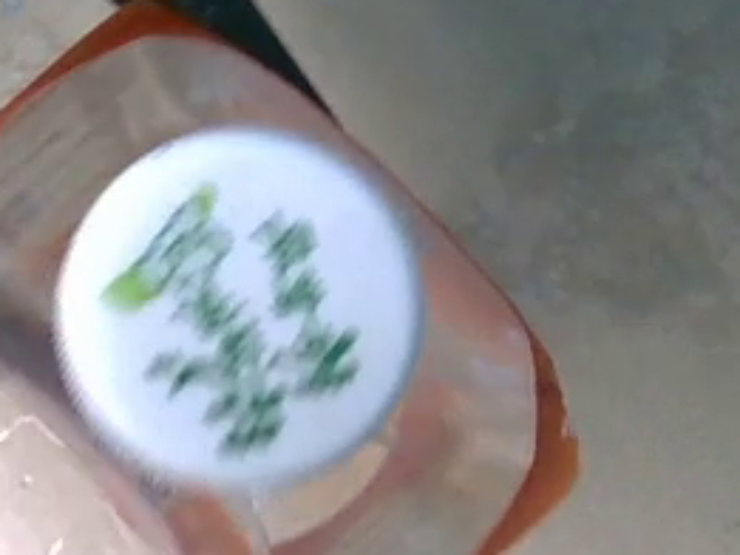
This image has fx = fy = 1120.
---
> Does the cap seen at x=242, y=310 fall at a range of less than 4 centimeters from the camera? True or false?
false
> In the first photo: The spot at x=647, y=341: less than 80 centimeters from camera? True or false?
true
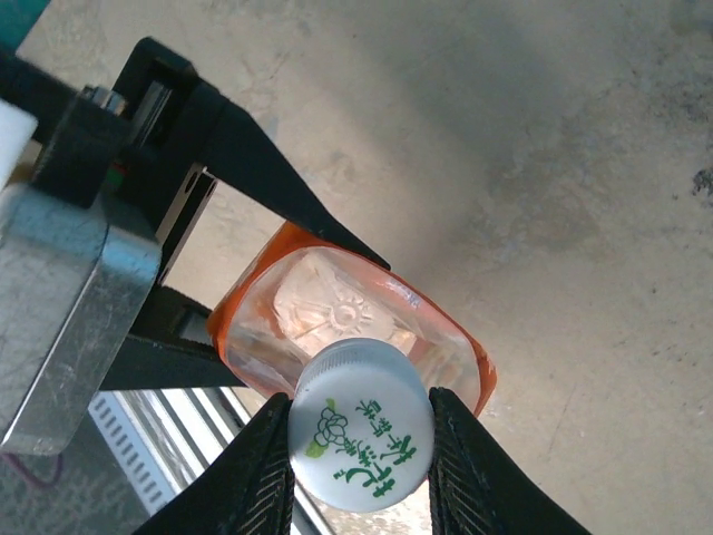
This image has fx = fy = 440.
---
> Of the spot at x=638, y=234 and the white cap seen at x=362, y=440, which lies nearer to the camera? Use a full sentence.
Of the spot at x=638, y=234 and the white cap seen at x=362, y=440, the camera is closer to the white cap seen at x=362, y=440.
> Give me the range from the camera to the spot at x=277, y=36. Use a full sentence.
The spot at x=277, y=36 appears at a camera distance of 39.3 centimeters.
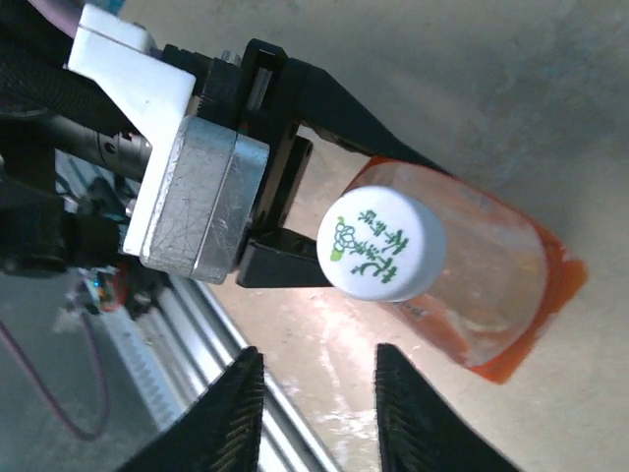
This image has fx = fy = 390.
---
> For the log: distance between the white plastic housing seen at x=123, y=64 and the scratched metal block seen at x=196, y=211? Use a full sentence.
The estimated distance from the scratched metal block seen at x=196, y=211 to the white plastic housing seen at x=123, y=64 is 4.0 centimeters.
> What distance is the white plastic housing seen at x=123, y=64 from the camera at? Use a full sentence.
Relative to the camera, the white plastic housing seen at x=123, y=64 sits at a depth of 9.4 centimeters.
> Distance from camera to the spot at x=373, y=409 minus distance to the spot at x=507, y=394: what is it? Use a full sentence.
Depth-wise, the spot at x=373, y=409 exceeds the spot at x=507, y=394 by 4.4 centimeters.
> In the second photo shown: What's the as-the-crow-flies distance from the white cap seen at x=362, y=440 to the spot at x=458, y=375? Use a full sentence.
The actual distance between the white cap seen at x=362, y=440 and the spot at x=458, y=375 is close to 7.4 centimeters.
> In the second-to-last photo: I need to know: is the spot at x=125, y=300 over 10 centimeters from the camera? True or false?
false
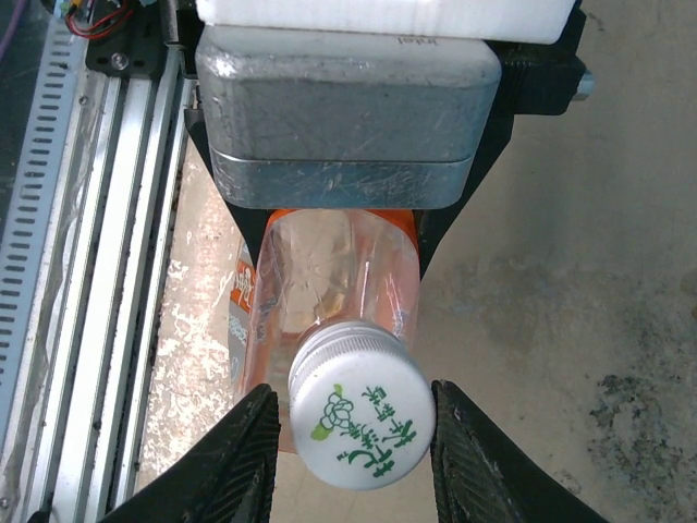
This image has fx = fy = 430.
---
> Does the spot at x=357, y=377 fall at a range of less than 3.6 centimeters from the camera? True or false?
false
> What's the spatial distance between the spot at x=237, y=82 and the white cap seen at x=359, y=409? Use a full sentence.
The 3D distance between the spot at x=237, y=82 and the white cap seen at x=359, y=409 comes to 6.2 centimeters.
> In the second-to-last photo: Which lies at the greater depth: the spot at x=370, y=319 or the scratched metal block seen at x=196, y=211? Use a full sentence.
From the camera's viewpoint, the farther of the spot at x=370, y=319 and the scratched metal block seen at x=196, y=211 is the spot at x=370, y=319.
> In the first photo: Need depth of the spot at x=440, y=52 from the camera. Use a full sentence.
The range from the camera to the spot at x=440, y=52 is 40.5 centimeters.
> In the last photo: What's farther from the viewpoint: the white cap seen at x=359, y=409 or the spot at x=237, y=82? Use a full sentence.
Of the white cap seen at x=359, y=409 and the spot at x=237, y=82, the one sitting further away is the white cap seen at x=359, y=409.
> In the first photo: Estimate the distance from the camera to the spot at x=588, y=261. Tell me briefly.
The spot at x=588, y=261 sits 38.7 centimeters from the camera.
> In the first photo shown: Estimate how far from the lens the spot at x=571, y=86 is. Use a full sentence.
In camera coordinates, the spot at x=571, y=86 has a depth of 40.0 centimeters.
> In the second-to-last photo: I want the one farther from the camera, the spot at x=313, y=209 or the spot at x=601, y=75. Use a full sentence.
Of the spot at x=313, y=209 and the spot at x=601, y=75, the more remote from the camera is the spot at x=313, y=209.
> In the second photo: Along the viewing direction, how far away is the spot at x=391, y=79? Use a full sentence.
The spot at x=391, y=79 has a depth from the camera of 35.8 centimeters.
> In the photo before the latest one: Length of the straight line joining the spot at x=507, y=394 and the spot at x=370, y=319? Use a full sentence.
In the real scene, the spot at x=507, y=394 and the spot at x=370, y=319 are separated by 10.7 centimeters, point to point.
